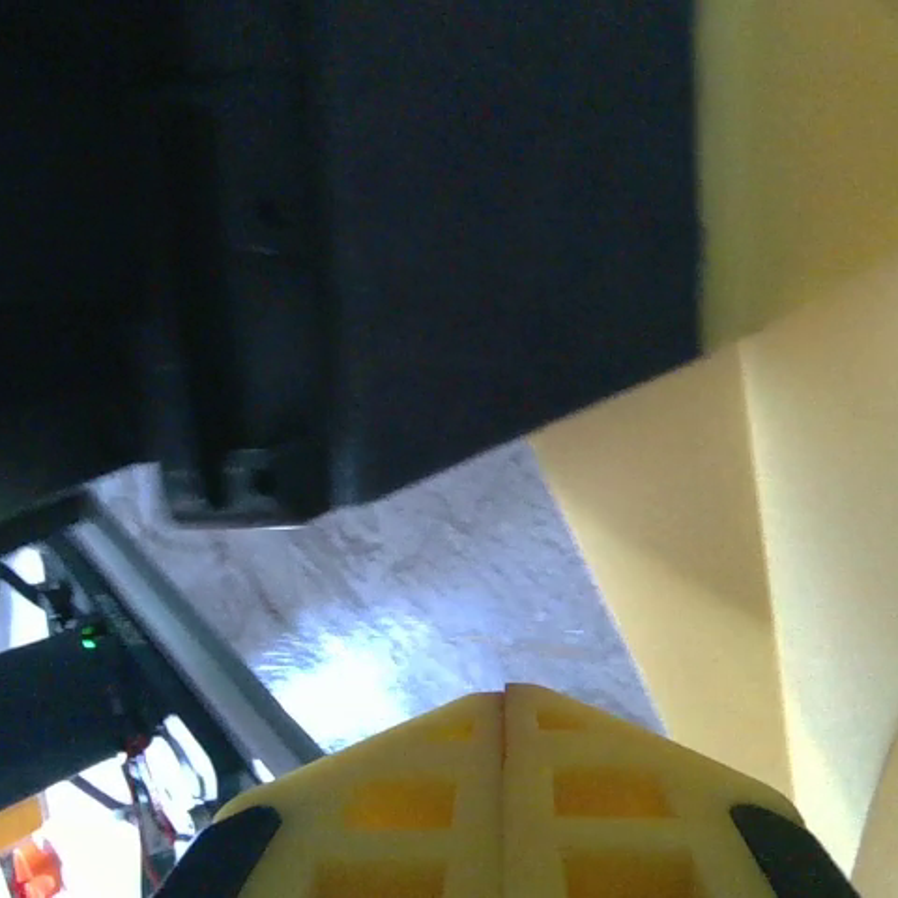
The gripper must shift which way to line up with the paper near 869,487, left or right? right
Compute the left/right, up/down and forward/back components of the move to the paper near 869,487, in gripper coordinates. 4.7 cm right; 2.8 cm up; 1.3 cm forward
